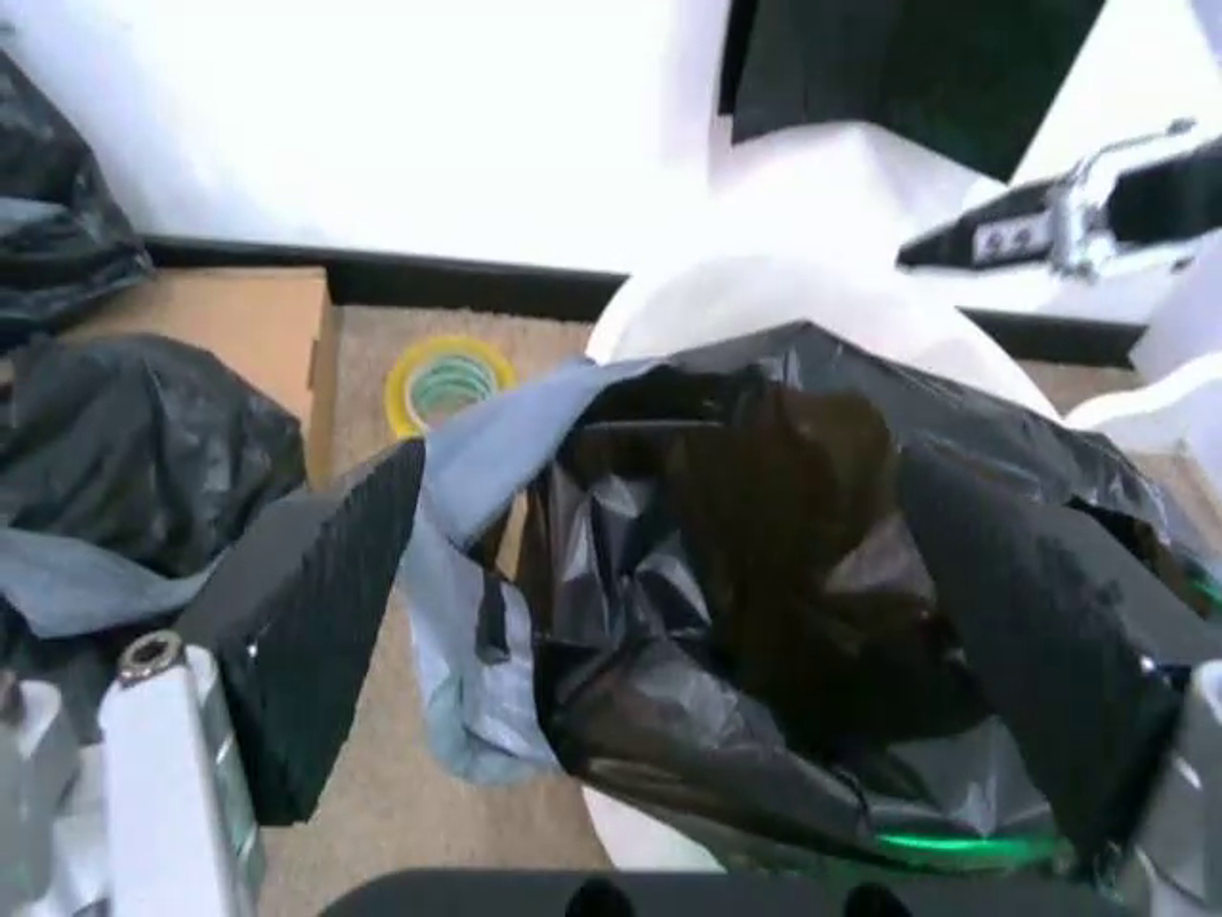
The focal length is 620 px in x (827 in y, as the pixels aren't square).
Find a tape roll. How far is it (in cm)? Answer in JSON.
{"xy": [447, 373], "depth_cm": 61.4}
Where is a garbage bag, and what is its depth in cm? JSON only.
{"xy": [69, 247], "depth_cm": 48.8}
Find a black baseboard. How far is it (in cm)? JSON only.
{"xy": [396, 281], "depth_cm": 66.6}
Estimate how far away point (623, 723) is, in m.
0.231
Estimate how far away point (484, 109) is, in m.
0.570
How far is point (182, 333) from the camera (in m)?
0.537
